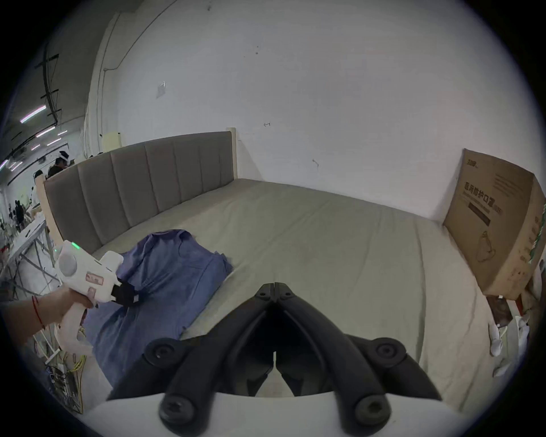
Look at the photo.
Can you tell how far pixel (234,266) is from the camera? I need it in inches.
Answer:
16.1 in
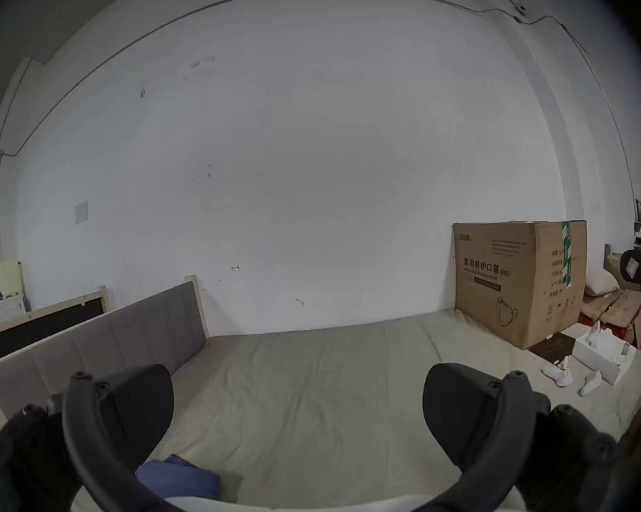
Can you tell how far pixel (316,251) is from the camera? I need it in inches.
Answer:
46.4 in
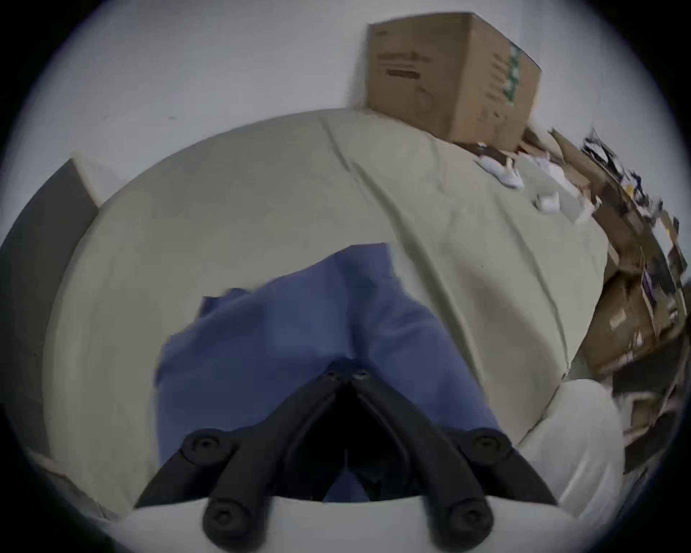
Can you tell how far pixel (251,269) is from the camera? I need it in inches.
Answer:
6.7 in
